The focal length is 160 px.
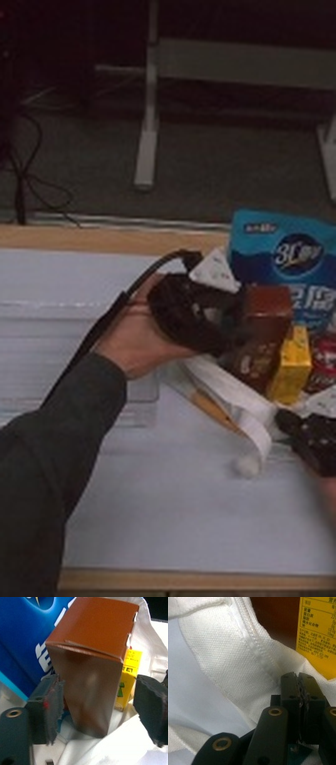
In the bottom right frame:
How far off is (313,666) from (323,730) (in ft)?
0.148

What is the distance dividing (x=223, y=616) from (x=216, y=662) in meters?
0.022

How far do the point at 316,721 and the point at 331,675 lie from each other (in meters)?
0.039

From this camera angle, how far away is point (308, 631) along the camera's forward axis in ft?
0.272

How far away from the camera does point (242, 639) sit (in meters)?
0.080

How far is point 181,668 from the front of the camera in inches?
5.95

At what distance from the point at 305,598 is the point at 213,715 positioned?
95mm

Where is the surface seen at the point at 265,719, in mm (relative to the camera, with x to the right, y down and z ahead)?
(5, 15, 63)

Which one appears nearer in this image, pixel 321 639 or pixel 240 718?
pixel 321 639

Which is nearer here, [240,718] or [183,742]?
[183,742]

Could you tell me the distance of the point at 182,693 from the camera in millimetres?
136

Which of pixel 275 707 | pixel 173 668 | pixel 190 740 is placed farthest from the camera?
pixel 173 668

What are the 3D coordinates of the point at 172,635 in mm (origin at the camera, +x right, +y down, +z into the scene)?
(-78, -46, 178)

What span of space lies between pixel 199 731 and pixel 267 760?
0.260 ft

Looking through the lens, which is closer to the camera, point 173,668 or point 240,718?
point 240,718

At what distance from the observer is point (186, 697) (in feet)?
0.437

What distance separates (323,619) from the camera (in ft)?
0.271

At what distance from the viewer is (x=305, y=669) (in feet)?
0.317

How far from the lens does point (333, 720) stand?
57 millimetres

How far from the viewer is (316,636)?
0.086m

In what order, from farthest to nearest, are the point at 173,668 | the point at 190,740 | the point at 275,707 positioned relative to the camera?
the point at 173,668, the point at 190,740, the point at 275,707

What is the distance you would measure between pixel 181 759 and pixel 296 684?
0.253 feet

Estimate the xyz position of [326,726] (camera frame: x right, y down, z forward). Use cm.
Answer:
(2.9, 1.8, 5.9)
